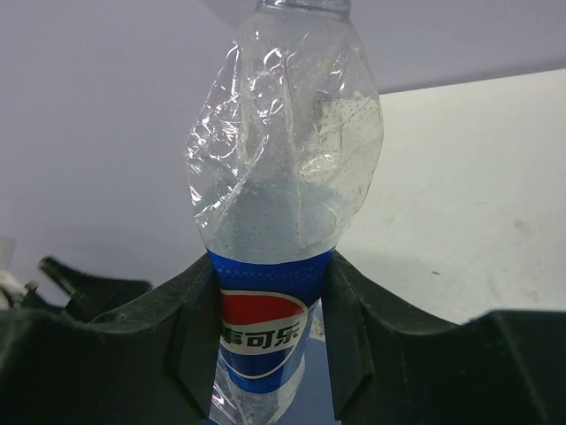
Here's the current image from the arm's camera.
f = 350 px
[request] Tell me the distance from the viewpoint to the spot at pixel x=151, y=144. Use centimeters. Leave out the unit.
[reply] 68.1
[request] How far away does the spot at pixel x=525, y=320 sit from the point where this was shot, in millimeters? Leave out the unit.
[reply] 34
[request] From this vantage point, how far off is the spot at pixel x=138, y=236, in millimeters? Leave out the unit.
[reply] 680
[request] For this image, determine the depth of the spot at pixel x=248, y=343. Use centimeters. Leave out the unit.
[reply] 13.1
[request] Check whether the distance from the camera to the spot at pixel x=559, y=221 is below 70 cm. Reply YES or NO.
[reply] YES
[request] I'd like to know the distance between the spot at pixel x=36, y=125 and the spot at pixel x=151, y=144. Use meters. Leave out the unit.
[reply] 0.188
